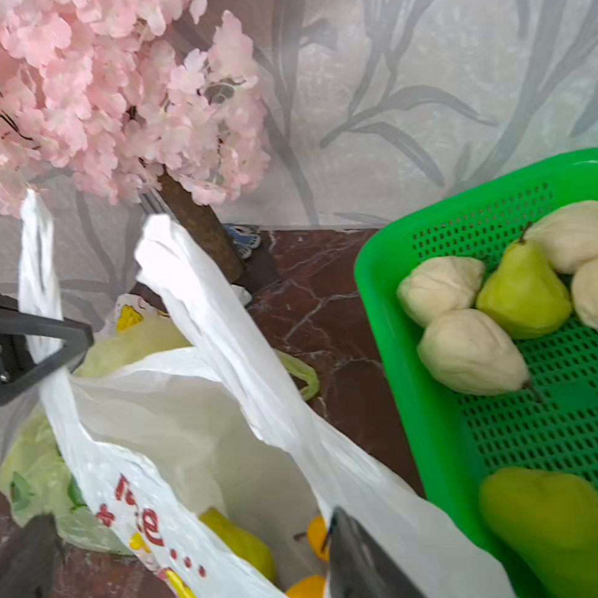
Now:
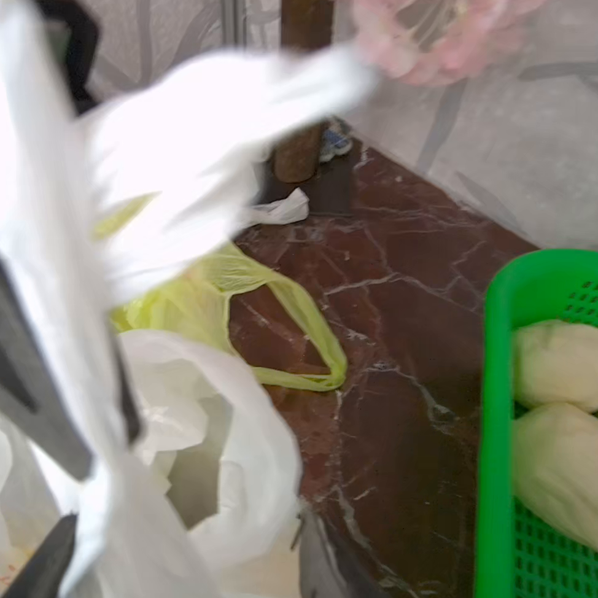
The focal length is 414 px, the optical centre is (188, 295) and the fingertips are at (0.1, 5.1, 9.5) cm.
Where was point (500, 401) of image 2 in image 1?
[383, 334]
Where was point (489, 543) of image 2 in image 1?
[404, 419]
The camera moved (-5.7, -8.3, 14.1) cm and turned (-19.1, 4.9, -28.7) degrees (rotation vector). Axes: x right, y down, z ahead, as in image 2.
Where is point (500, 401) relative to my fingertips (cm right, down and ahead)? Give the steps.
Same point in image 1: (383, 334)
Lens distortion: small
Without the rotation = (383, 334) rotated by (19.1, -4.9, 28.7) degrees = (333, 279)
Disparity in x = 333 - 500 = -167 px
Pixels from centre = 333 - 188 = 145 px
Depth = (focal length · move right - pixels from centre · move ahead) / disparity = (414 · (-5.7) - 145 · 14.1) / (-167) = (-2359.8 - 2044.5) / (-167) = -4404.3 / (-167) = 26.4 cm
Right of the camera ≈ 20.0 cm
Down from the camera ≈ 6.3 cm
From the fingertips = (right, down, depth) - fingertips = (20.0, 6.3, 26.4) - (0.1, 5.1, 9.5) = (19.9, 1.2, 16.9) cm
Between the fingers? no
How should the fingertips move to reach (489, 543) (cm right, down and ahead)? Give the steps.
Same point in image 1: (404, 419)
Lens distortion: small
Without the rotation = (404, 419) rotated by (19.1, -4.9, 28.7) degrees = (304, 351)
Disparity in y = 351 - 543 = -192 px
Pixels from centre = 351 - 295 = 56 px
Depth = (focal length · move down - pixels from centre · move ahead) / disparity = (414 · (-8.3) - 56 · 14.1) / (-192) = (-3436.2 - 789.6) / (-192) = -4225.8 / (-192) = 22.0 cm
Right of the camera ≈ 16.0 cm
Down from the camera ≈ 12.3 cm
From the fingertips = (right, down, depth) - fingertips = (16.0, 12.3, 22.0) - (0.1, 5.1, 9.5) = (15.9, 7.2, 12.5) cm
Between the fingers? no
